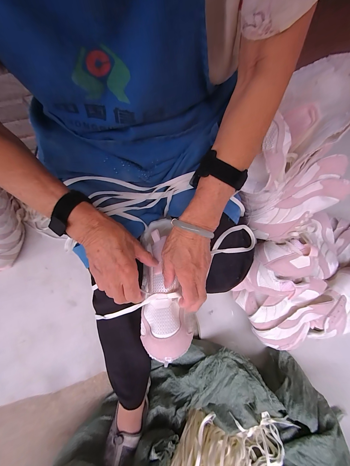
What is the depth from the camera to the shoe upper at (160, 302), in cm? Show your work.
Opposite edges: (167, 219), (166, 365)
Actual size across the view ≈ 25.8 cm
Apparent size = √((167 - 166)² + (365 - 219)²) = 146 px
Focal length ≈ 200 px
Distance from the camera = focal length · actual size / apparent size = 200 · 25.8 / 146 = 35.3 cm
